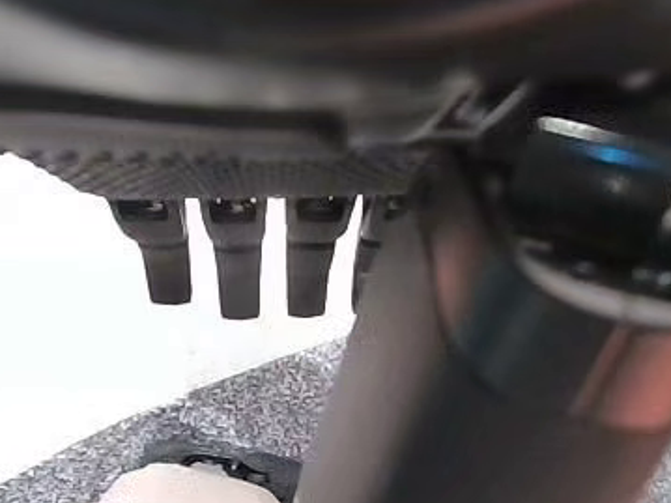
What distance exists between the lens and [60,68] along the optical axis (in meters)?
0.05

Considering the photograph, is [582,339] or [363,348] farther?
[363,348]

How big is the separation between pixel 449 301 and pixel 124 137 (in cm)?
3.9

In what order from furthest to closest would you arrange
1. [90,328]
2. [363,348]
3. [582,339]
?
[90,328] > [363,348] > [582,339]

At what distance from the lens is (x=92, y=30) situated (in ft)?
0.17

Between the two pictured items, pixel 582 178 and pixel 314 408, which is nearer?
pixel 582 178

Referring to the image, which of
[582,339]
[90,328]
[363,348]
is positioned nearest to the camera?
[582,339]

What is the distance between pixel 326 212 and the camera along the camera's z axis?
14.4 cm

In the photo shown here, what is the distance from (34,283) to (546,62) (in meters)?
0.55

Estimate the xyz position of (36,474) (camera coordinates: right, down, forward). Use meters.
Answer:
(-0.262, 0.193, 0.454)

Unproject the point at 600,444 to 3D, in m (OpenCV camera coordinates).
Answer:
(0.024, 0.017, 0.051)

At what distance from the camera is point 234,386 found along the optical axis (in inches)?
20.30

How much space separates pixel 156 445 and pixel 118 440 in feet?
0.11

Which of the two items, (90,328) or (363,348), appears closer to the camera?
(363,348)

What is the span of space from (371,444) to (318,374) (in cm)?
48.5

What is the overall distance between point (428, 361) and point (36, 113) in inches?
1.83

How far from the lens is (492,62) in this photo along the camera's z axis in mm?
55

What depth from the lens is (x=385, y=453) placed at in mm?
58

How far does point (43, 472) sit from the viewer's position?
45.6 centimetres

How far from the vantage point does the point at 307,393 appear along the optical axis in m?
0.53

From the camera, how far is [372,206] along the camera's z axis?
0.415ft

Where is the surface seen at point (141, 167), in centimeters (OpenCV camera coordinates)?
(-2.6, -1.1, 7.5)

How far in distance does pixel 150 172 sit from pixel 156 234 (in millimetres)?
62
